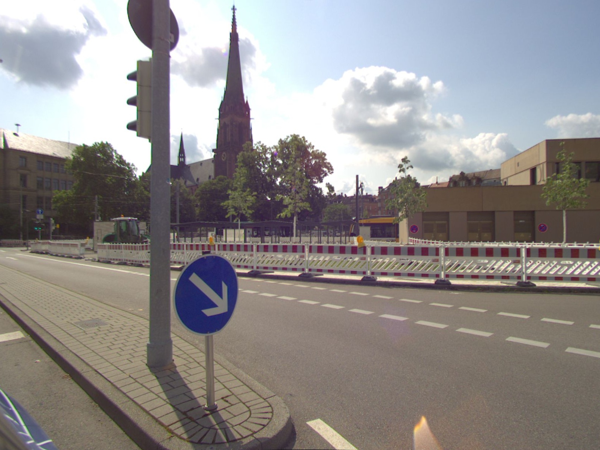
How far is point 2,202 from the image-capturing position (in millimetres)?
80182

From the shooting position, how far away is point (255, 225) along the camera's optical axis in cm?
2824

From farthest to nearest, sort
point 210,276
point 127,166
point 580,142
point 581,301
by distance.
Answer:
point 127,166 > point 580,142 > point 210,276 > point 581,301

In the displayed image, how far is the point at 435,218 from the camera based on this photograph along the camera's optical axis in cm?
2623

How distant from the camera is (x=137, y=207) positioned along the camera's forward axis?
3158 inches

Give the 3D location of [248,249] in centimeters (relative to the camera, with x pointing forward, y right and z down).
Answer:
(1377, -188, 87)

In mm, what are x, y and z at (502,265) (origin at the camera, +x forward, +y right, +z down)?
(14868, 8162, 1598)

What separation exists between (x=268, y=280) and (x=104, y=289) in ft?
16.1

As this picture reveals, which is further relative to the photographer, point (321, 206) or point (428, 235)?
point (321, 206)

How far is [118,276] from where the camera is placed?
14321 millimetres

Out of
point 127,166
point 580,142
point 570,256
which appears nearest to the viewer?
point 570,256

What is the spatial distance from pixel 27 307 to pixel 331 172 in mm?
66900

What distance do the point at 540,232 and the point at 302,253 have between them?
64.6 ft

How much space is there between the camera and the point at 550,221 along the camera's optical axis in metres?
24.5

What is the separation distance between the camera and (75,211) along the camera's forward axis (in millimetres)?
76157

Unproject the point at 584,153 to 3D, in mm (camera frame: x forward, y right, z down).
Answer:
(24142, 18785, -4558)

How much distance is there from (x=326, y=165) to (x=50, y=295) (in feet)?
214

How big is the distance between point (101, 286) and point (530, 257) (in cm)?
1220

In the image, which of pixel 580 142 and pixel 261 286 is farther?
pixel 580 142

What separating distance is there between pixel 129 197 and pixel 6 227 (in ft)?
72.9

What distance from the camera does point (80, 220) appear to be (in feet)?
253

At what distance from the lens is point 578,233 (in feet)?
79.1

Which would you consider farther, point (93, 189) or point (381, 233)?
point (93, 189)
